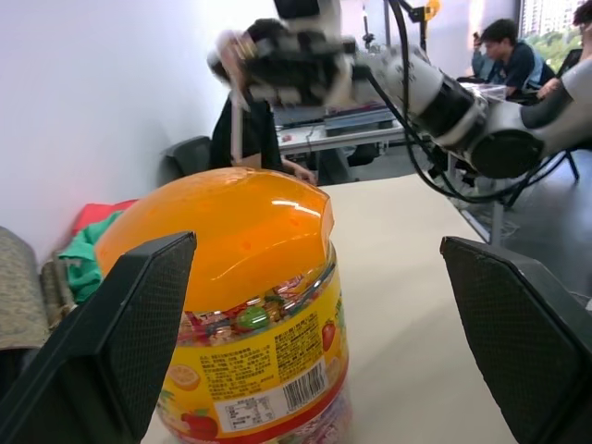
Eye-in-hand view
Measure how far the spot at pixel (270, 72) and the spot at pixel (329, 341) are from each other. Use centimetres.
roughly 19.1 centimetres
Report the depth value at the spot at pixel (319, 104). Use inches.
roughly 12.1 inches
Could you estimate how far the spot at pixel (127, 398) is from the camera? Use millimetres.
roughly 62 millimetres
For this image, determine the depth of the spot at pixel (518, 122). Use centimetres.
roughly 34.3 centimetres
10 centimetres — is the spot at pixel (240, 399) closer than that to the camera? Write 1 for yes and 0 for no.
0
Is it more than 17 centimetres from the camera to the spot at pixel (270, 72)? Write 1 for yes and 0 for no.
1
